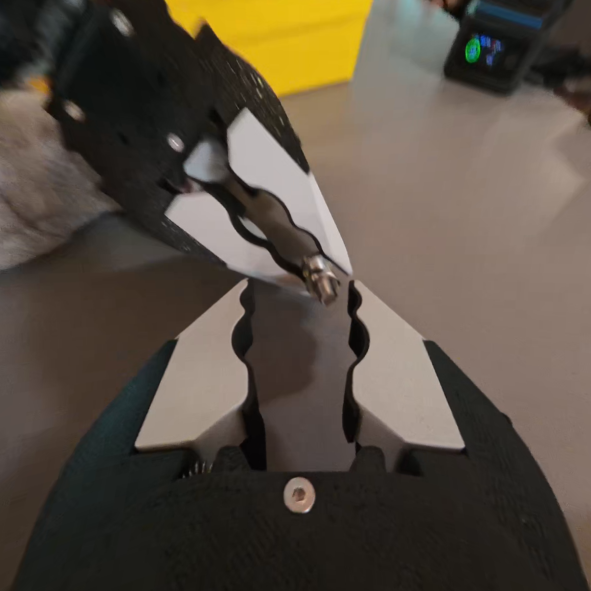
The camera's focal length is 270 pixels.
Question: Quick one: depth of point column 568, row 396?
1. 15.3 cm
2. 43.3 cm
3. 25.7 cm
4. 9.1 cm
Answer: 1

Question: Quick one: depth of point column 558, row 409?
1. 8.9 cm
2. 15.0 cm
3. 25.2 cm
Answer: 2

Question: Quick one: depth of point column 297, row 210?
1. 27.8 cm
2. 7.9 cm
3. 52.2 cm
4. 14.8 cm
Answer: 4

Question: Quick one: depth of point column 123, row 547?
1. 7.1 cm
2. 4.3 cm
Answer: 2

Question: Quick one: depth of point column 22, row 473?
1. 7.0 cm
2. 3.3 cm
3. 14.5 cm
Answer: 3

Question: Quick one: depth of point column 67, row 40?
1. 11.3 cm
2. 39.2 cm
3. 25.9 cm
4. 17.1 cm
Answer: 1

